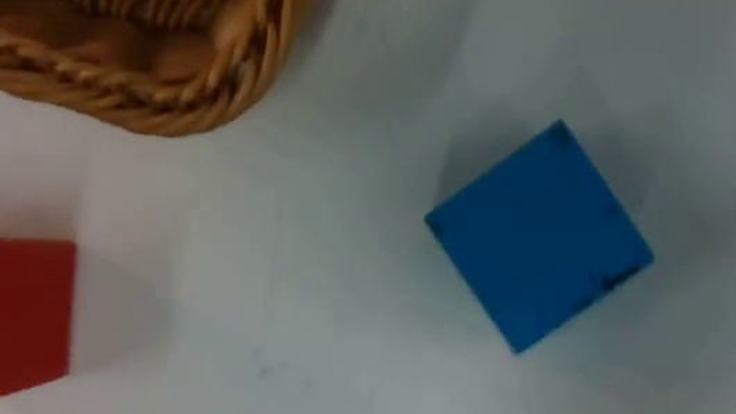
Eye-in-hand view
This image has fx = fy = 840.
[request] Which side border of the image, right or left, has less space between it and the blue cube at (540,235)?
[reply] right
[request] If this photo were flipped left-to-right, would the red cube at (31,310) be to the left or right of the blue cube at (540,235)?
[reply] right
